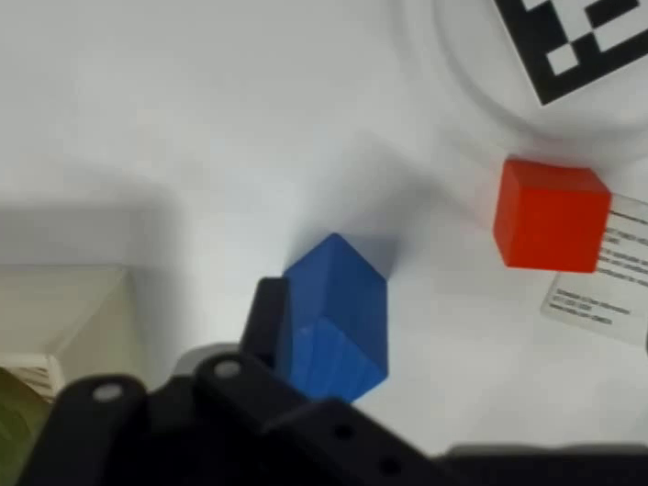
**Question:** Seen from the camera, is the motion left or right when the hand shifts sideways from where the printed card at 621,265 is to where the blue block at 337,316 is?
**Answer:** left

**Question:** Which way in the image would the blue block at 337,316 need to slide to cover the printed card at 621,265, right or left?
**Answer:** right

**Question:** With image rows numbered from the top starting at zero, is the row number of the red cube at 552,220 larger than that of the blue block at 337,316?
**Answer:** no

**Question:** Suppose the picture is drawn on a screen starting at its bottom row. Which shows up first, the blue block at 337,316 or the red cube at 552,220?
**Answer:** the blue block

